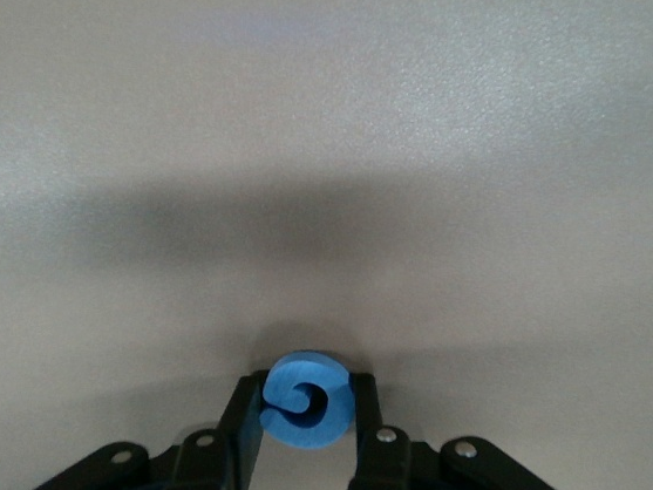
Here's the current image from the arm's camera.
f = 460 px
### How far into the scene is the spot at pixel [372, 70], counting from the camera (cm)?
approx. 13.4 cm

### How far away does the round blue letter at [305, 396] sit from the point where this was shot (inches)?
approx. 5.9 in

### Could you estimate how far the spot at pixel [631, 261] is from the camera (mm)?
approx. 139 mm

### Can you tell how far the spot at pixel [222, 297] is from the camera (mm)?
approx. 152 mm

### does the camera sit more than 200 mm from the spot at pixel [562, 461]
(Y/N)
N

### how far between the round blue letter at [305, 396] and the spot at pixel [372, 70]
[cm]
approx. 10.5 cm

